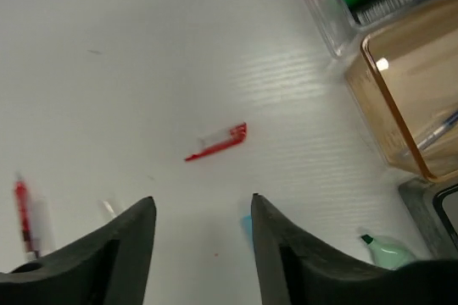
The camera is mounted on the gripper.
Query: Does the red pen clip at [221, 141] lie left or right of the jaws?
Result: right
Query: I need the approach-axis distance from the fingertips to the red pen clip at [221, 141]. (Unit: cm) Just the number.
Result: 8.7
